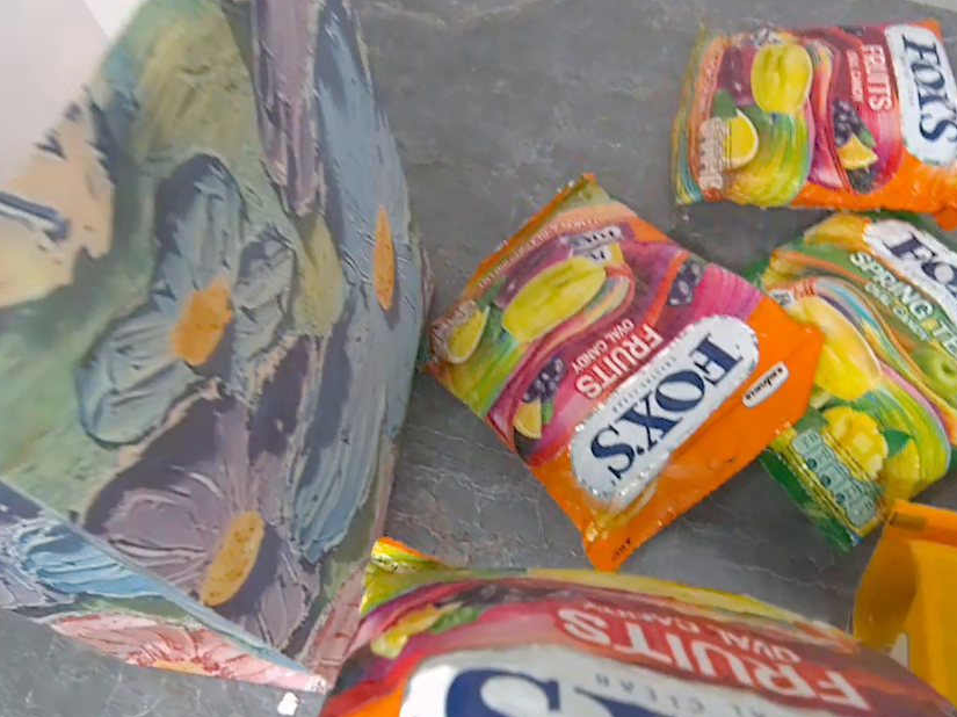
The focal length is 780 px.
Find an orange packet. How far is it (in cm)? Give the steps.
Pixel: (632, 364)
Edges: (513, 236), (731, 476)
Apparent size = sqrt((731 - 513)^2 + (476 - 236)^2) = 324 px
Physical size: about 15.3 cm
Distance from the camera = focal length * physical size / apparent size = 780 * 15.3 / 324 = 36.8 cm
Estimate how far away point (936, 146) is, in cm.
38.1
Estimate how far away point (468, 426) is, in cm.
39.4
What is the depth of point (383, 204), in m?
0.299
